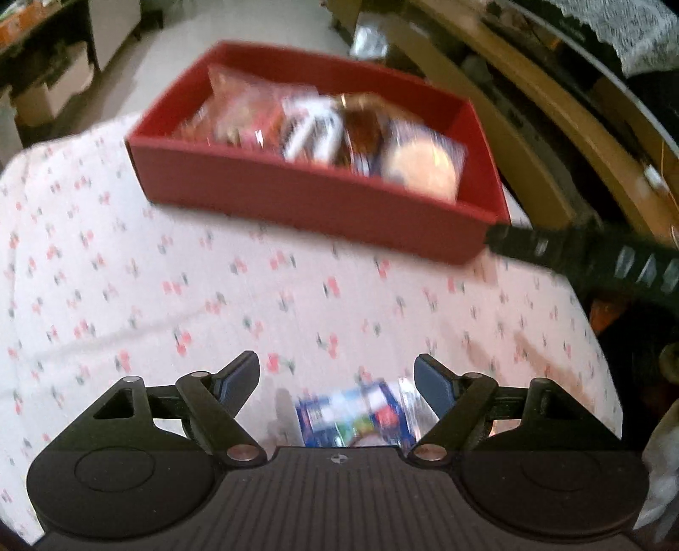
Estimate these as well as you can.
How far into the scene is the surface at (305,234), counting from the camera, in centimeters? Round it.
24 cm.

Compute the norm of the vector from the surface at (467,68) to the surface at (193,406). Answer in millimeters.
573 mm.

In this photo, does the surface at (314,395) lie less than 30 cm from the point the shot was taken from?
Yes.

